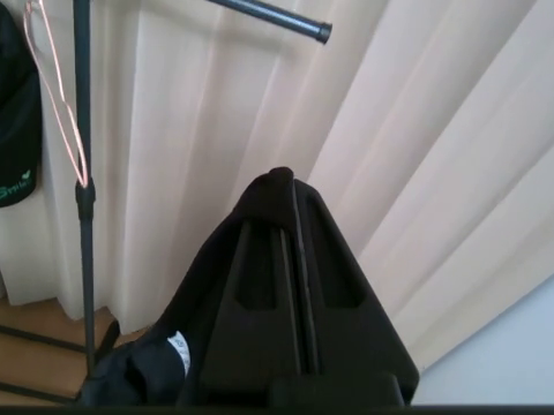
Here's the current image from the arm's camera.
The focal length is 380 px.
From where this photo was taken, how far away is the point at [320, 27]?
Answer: Approx. 43.9 cm.
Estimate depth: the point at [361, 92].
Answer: Approx. 67.7 cm.
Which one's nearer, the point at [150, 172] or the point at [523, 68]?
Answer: The point at [523, 68].
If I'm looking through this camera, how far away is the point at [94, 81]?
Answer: Approx. 76.2 cm.
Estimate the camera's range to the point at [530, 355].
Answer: Approx. 94.7 cm.
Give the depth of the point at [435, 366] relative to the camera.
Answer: Approx. 123.9 cm.
